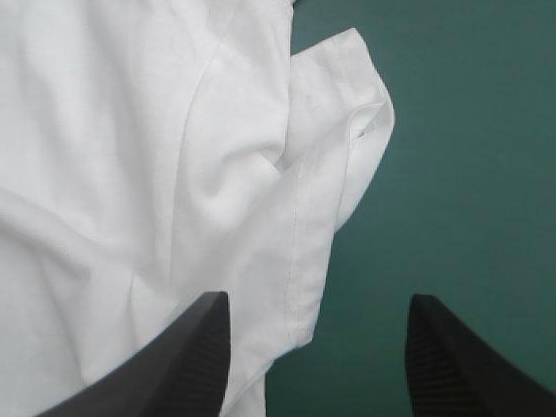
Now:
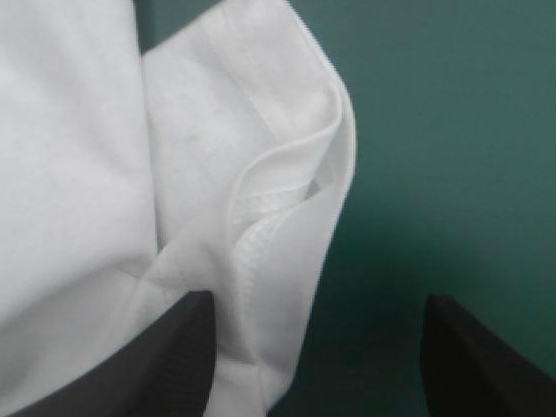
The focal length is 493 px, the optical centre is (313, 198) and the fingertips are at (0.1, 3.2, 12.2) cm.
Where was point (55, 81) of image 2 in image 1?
[254, 57]
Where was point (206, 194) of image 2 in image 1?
[312, 126]
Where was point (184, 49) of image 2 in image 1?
[312, 55]
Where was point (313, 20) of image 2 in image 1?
[376, 53]
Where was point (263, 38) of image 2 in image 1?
[350, 55]
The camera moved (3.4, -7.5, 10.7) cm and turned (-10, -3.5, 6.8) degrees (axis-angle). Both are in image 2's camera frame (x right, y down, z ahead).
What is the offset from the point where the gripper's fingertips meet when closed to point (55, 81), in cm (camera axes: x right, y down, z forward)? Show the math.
Same point in image 1: (254, 57)
Lens distortion: small
Corrected for the turn = (254, 57) rotated by (10, 3.5, -6.8) degrees = (259, -34)
Disparity in x = 259 - 55 = 204 px
Pixels from centre = 259 - 313 = -54 px
Depth = (focal length * move right - pixels from centre * move ahead) / disparity = (493 * 3.4 - (-54) * 10.7) / 204 = (1676.2 - (-577.8)) / 204 = 2254 / 204 = 11.0 cm
Right of the camera = (x - centre x) * depth / focal length = (55 - 313) * 11.0 / 493 = -5.8 cm
Down from the camera = (y - centre y) * depth / focal length = (81 - 198) * 11.0 / 493 = -2.6 cm
Offset = (right, down, depth) - fingertips = (-5.8, -2.6, 11.0) - (0.1, 3.2, 12.2) = (-5.9, -5.8, -1.2) cm
Between the fingers? no
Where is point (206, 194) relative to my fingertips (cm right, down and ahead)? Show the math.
Same point in image 1: (312, 126)
Lens distortion: small
Corrected for the turn = (312, 126) rotated by (10, 3.5, -6.8) degrees = (329, 34)
Disparity in y = 34 - 194 = -160 px
Pixels from centre = 34 - 198 = -164 px
Depth = (focal length * move down - pixels from centre * move ahead) / disparity = (493 * (-7.5) - (-164) * 10.7) / (-160) = (-3697.5 - (-1754.8)) / (-160) = -1942.7 / (-160) = 12.1 cm
Right of the camera = (x - centre x) * depth / focal length = (206 - 313) * 12.1 / 493 = -2.6 cm
Down from the camera = (y - centre y) * depth / focal length = (194 - 198) * 12.1 / 493 = -0.1 cm
Offset = (right, down, depth) - fingertips = (-2.6, -0.1, 12.1) - (0.1, 3.2, 12.2) = (-2.7, -3.3, -0.1) cm
Between the fingers? no
